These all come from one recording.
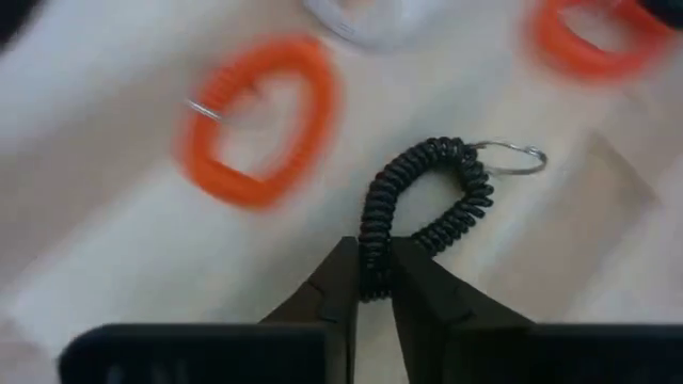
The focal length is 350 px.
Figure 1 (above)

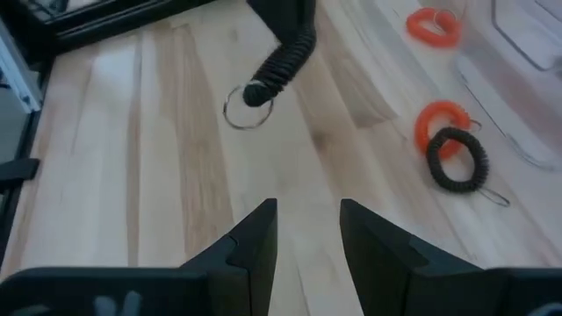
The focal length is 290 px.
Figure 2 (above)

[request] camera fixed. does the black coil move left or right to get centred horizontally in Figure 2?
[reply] Left.
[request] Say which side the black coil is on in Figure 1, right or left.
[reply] Right.
